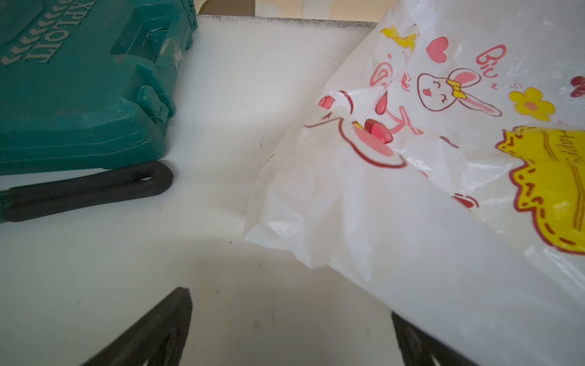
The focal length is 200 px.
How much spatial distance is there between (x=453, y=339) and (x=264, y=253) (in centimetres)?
10.6

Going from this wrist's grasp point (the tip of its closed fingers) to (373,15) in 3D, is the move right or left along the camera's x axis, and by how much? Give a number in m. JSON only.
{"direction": "right", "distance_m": 0.135}

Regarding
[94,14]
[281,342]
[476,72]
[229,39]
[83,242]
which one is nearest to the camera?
[281,342]

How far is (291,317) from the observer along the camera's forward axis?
12.7 cm

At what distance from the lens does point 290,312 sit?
12.8 centimetres

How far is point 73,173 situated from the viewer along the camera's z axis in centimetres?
16.8

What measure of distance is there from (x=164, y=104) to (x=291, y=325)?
0.642ft

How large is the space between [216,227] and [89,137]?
0.102 meters

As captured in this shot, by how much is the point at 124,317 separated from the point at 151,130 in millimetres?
118

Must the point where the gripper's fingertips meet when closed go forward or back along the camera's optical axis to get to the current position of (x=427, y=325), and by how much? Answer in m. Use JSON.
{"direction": "back", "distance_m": 0.023}

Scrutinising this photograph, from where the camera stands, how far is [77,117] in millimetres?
131

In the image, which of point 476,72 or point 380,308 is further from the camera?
point 476,72

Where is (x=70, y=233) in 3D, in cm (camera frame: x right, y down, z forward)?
(-16.0, 3.5, 14.7)

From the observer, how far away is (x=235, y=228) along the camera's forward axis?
0.153 m

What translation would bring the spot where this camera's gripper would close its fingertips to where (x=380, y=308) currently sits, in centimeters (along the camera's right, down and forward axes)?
(5.7, 2.5, 3.6)

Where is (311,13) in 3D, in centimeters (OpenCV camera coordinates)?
(3.3, -26.1, 33.7)

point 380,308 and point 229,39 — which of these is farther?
point 229,39

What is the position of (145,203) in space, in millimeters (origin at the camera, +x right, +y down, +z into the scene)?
(-116, 16, 161)

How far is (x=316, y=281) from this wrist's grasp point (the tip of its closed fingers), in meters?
0.047

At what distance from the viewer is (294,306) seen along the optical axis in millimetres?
130

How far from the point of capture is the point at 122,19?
19.7cm

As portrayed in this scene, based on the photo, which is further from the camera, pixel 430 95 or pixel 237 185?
pixel 430 95

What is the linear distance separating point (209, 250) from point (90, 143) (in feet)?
0.353

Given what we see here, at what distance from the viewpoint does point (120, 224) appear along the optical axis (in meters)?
0.152

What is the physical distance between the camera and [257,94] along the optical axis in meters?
0.227

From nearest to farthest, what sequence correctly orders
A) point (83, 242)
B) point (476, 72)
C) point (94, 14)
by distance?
1. point (83, 242)
2. point (94, 14)
3. point (476, 72)

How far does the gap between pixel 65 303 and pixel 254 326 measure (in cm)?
11.8
